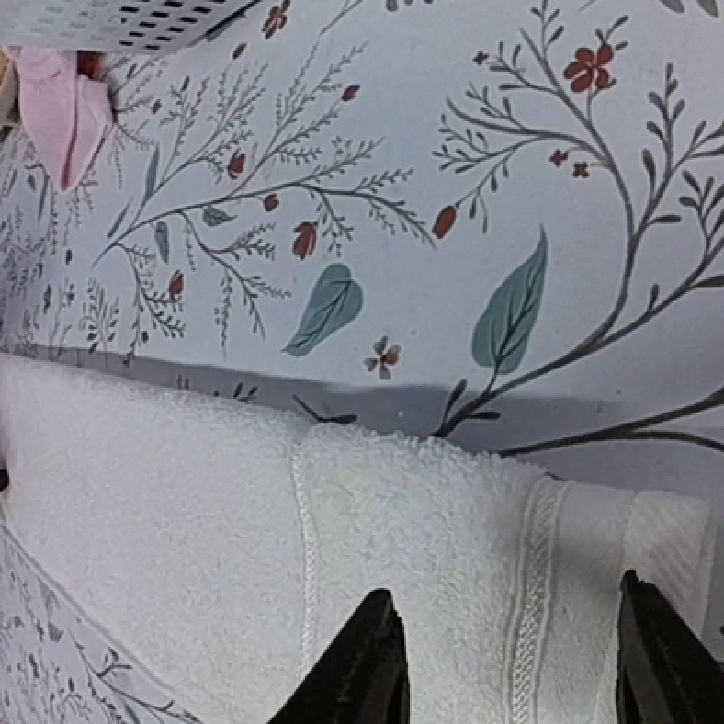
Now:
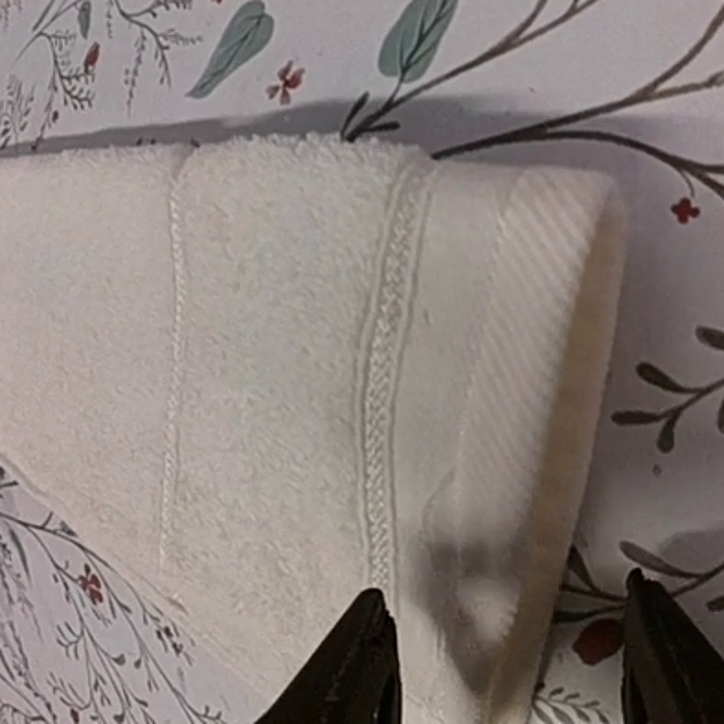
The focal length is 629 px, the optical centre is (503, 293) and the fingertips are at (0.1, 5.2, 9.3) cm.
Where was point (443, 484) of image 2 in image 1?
out of view
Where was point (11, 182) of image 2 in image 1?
[113, 404]
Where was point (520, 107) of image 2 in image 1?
[609, 406]
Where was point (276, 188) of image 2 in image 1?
[403, 484]
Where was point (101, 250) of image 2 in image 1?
[218, 492]
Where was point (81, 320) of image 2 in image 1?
[202, 548]
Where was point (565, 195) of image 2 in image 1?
[673, 526]
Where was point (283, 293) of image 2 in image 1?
[420, 577]
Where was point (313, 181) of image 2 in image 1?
[441, 487]
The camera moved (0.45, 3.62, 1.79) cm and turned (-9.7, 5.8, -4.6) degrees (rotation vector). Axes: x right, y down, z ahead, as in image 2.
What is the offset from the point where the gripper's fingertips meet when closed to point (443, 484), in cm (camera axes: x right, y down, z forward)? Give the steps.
In image 1: out of view, so can't triangulate
Depth ≈ 9.9 cm
Right of the camera = (x - centre x) × depth / focal length = (443 - 503) × 9.9 / 629 = -0.9 cm
Down from the camera = (y - centre y) × depth / focal length = (484 - 293) × 9.9 / 629 = 3.0 cm
Offset = (right, down, depth) - fingertips = (-0.9, 3.0, 9.9) - (0.1, 5.2, 9.3) = (-1.0, -2.2, 0.6) cm
Would closing now pinch that exact spot? maybe
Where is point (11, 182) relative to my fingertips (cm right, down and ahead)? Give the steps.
In image 1: (113, 404)
Lens distortion: too large to triangulate
Depth ≈ 18.3 cm
Right of the camera ≈ -18.4 cm
Down from the camera ≈ -4.2 cm
Offset = (right, down, depth) - fingertips = (-18.4, -4.2, 18.3) - (0.1, 5.2, 9.3) = (-18.5, -9.4, 9.0) cm
Would closing now pinch that exact spot? no
